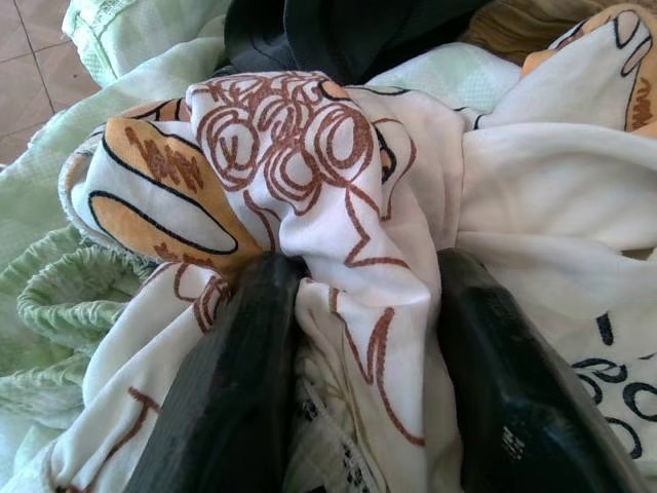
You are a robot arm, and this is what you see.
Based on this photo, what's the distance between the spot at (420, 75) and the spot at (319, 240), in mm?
Roughly 84 millimeters.
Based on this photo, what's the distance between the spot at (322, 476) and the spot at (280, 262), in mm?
Roughly 38 millimeters.
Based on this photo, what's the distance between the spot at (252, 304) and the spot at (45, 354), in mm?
Roughly 62 millimeters.
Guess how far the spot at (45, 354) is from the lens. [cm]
Roughly 9.8 centimeters.
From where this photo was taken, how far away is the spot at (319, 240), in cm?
Roughly 7.7 centimeters.
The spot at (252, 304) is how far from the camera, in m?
Roughly 0.071 meters.
